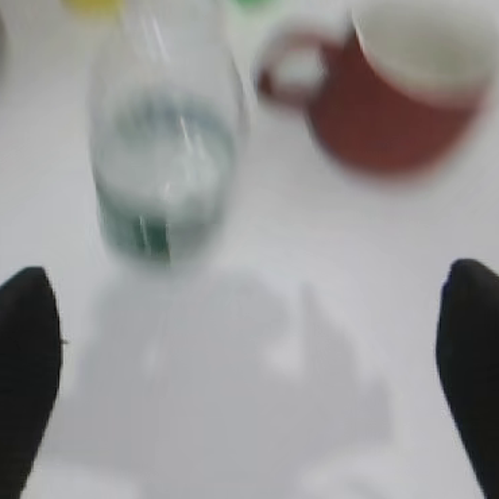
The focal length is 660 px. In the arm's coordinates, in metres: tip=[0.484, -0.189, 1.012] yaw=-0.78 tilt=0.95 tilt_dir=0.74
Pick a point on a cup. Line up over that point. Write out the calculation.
Cup: pixel (402, 88)
Spot straight below the gripper: (217, 446)
Gap right in the image ≈ 0.069 m
Gap up in the image ≈ 0.125 m
Image right, in the arm's axes = (cos(yaw), sin(yaw)) = (cos(-0.78), sin(-0.78)) = (0.711, -0.703)
Image up, in the arm's axes = (-sin(yaw), cos(yaw)) = (0.703, 0.711)
Move = gap right × image right + gap up × image up = 0.069 × (0.711, -0.703) + 0.125 × (0.703, 0.711) = (0.137, 0.040) m
Target = tip + move = (0.484, -0.189) + (0.137, 0.040) = (0.621, -0.149) m
Distance to move = √(0.137² + 0.040²) = 0.143 m
Lined up to begin with (within 0.02 m)? 0.143 ≥ 0.02, so no
